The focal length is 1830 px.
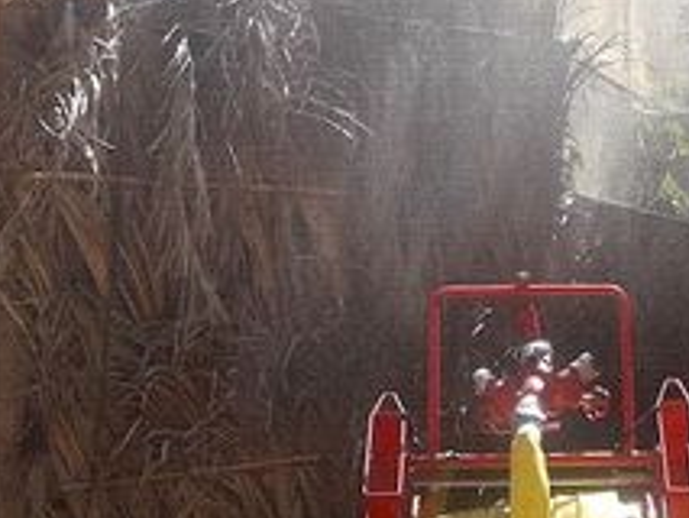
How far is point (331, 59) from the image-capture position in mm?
8158

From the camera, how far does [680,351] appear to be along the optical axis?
12.0 m

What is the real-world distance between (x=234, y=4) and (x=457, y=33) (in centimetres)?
196

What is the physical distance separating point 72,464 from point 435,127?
9.58ft

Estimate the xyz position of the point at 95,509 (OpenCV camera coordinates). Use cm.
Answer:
(-90, 91, 678)

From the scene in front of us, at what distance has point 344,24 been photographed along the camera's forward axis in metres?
8.23

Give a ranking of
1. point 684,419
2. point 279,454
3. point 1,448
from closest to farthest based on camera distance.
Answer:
point 684,419, point 1,448, point 279,454

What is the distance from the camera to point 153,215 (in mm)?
6959

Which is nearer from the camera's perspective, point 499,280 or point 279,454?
point 279,454

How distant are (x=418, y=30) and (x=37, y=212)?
285cm

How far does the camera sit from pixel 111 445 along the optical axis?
22.5 ft

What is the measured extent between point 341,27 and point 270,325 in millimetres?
1475

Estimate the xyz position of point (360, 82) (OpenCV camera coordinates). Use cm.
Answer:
(7, -80, 829)

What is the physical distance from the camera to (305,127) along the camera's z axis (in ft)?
25.9

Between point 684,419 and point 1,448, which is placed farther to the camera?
point 1,448

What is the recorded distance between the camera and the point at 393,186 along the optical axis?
8.56 m

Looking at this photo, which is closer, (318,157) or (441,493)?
(441,493)

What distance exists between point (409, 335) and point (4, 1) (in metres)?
2.95

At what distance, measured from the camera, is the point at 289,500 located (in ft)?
25.7

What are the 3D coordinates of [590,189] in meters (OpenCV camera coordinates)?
(1.69, -0.48, 12.50)

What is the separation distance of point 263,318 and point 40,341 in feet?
4.31

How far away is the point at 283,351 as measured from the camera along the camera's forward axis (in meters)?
7.67

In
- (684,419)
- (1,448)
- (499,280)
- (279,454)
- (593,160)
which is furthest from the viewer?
(593,160)
